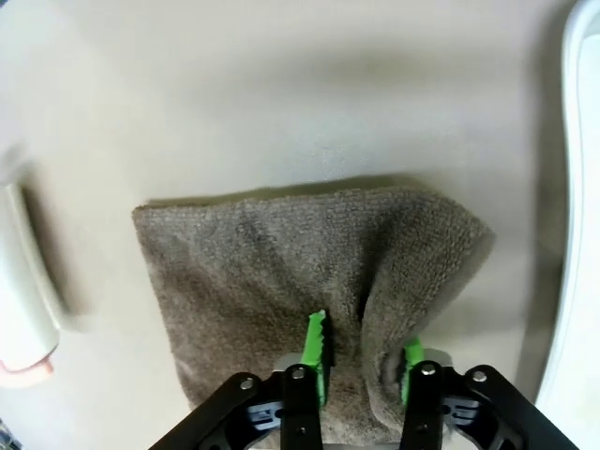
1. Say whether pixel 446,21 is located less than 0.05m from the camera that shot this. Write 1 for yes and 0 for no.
0
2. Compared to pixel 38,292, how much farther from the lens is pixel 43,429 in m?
Approx. 0.140m.
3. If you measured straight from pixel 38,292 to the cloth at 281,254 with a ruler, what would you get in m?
Approx. 0.167m.
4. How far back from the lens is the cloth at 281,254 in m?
Approx. 0.135m.
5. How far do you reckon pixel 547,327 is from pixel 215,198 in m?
Approx. 0.172m.
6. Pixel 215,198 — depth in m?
Approx. 0.147m.
